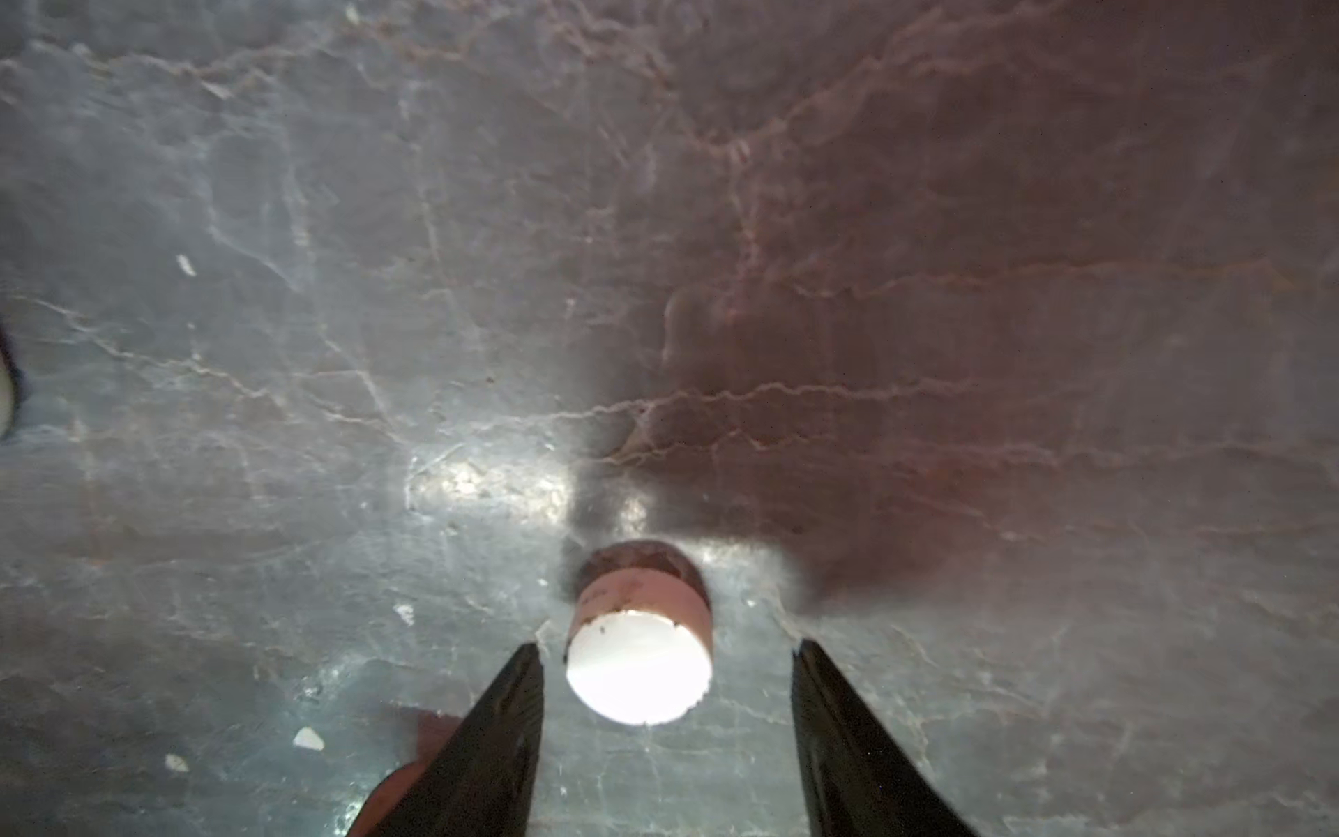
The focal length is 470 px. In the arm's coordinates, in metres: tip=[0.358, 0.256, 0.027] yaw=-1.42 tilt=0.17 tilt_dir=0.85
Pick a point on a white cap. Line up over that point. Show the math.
White cap: pixel (637, 674)
Going straight down, the gripper lands at: (658, 660)
Offset right in the image: about -0.005 m
Offset up in the image: about -0.003 m
Image right, in the arm's axes = (cos(yaw), sin(yaw)) = (cos(-1.42), sin(-1.42)) = (0.150, -0.989)
Image up, in the arm's axes = (-sin(yaw), cos(yaw)) = (0.989, 0.150)
Move = offset right * image right + offset up * image up = -0.005 * (0.150, -0.989) + (-0.003) * (0.989, 0.150) = (-0.004, 0.004) m
New position = tip + move = (0.358, 0.256) + (-0.004, 0.004) = (0.354, 0.260) m
Distance to move = sqrt((-0.004)^2 + 0.004^2) = 0.006 m
Already lined up (within 0.02 m)? 0.006 < 0.02, so yes
